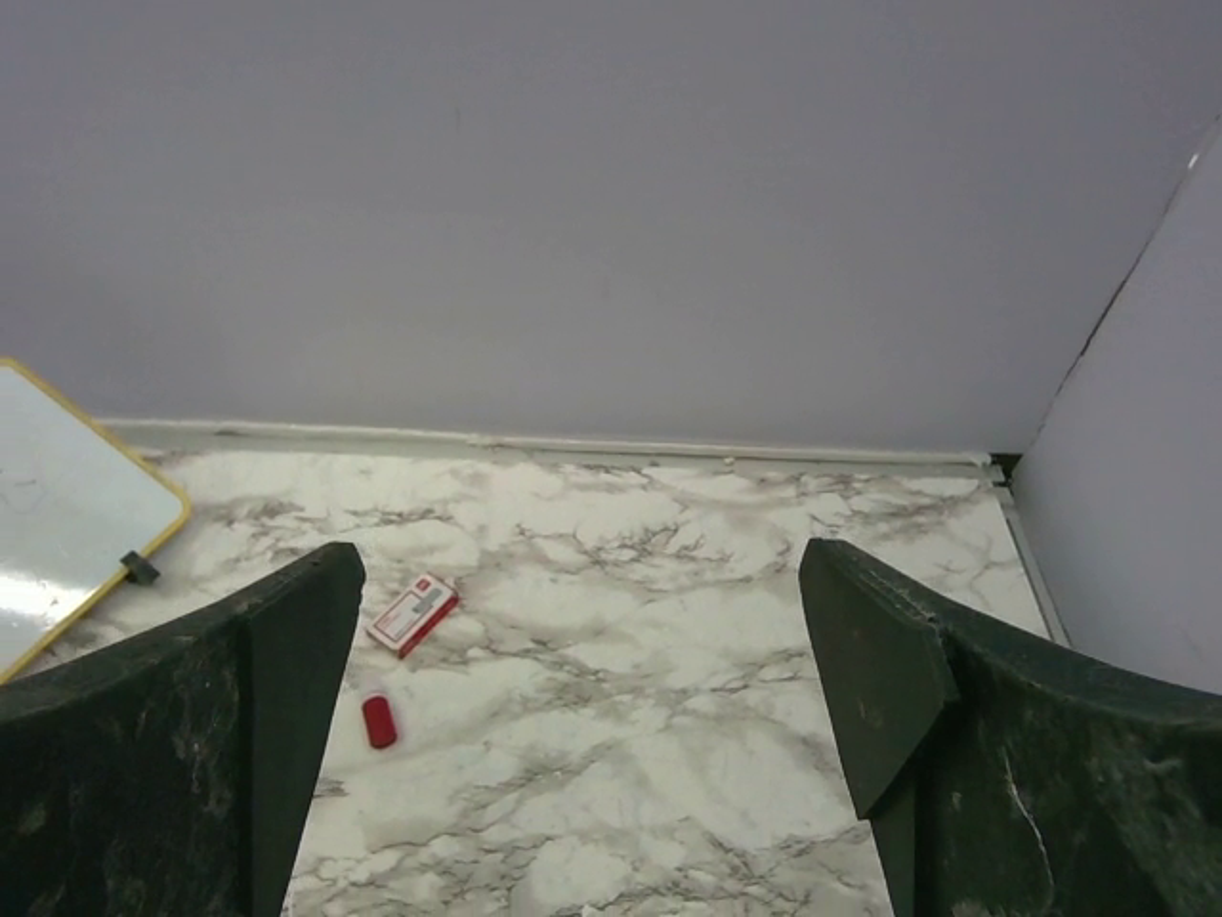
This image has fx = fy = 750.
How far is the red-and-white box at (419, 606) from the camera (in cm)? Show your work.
True size: about 6.7 cm
Edges: (384, 642), (443, 583)
Size in pixels = sqrt((443 - 384)^2 + (642 - 583)^2) = 83 px
Depth = focal length * true size / size in pixels = 750 * 6.7 / 83 = 60.5 cm
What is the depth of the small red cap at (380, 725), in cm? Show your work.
True size: about 3.9 cm
Edges: (374, 695), (385, 748)
Size in pixels = sqrt((385 - 374)^2 + (748 - 695)^2) = 54 px
Depth = focal length * true size / size in pixels = 750 * 3.9 / 54 = 54.2 cm
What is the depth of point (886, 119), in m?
0.528
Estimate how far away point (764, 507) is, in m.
0.714
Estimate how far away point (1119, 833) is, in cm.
6.1
